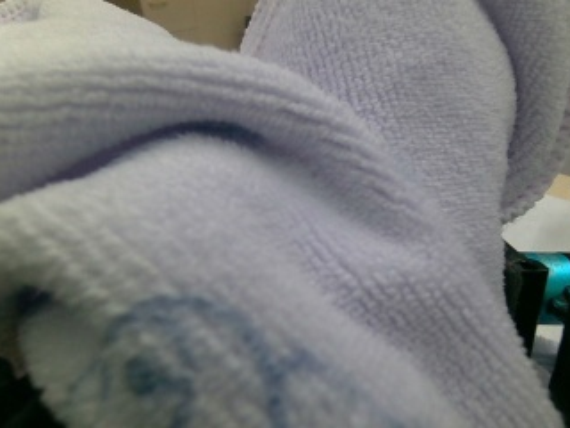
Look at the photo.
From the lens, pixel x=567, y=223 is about 0.372 m away.
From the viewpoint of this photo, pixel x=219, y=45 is 2.954 m away.
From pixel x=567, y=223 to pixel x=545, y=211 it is 0.026 m.
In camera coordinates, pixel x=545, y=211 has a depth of 0.393 m.
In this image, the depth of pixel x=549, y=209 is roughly 0.395 m.
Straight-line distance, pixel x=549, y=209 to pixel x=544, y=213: 0.012 m.
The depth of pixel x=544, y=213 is 0.389 m.
